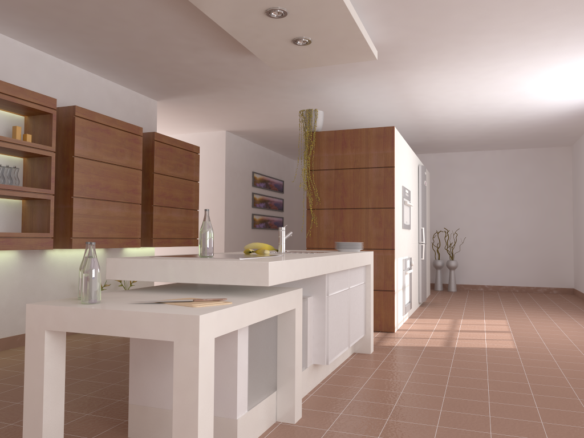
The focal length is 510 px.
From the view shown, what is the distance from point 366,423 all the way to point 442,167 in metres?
7.52

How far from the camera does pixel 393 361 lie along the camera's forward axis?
3716 millimetres

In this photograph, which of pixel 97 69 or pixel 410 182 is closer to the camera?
pixel 97 69

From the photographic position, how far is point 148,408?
2233 mm

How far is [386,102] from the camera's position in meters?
5.91

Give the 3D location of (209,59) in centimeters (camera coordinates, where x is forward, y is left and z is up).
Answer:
(454, 74, 143)

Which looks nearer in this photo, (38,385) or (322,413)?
(38,385)

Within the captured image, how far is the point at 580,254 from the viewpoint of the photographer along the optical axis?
7.88 metres

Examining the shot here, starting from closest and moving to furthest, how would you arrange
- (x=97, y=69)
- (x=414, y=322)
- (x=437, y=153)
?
1. (x=97, y=69)
2. (x=414, y=322)
3. (x=437, y=153)

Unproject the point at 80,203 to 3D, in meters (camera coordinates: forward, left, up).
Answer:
(4.27, 1.79, 0.13)

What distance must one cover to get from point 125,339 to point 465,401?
9.68ft

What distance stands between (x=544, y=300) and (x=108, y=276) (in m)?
7.07

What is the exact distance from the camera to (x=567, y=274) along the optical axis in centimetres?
853

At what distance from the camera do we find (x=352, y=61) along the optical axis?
417 cm

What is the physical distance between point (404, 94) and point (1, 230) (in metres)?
4.13

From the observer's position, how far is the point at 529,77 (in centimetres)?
499

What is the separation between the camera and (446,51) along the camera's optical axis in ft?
14.1

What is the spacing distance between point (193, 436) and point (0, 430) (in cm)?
129

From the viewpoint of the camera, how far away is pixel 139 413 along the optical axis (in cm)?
225

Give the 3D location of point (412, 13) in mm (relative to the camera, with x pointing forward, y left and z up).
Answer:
(3587, -852, 1458)

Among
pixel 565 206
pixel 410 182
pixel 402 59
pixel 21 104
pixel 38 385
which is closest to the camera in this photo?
pixel 38 385

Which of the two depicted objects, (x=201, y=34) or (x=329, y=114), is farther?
(x=329, y=114)

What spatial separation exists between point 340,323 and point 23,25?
3222mm
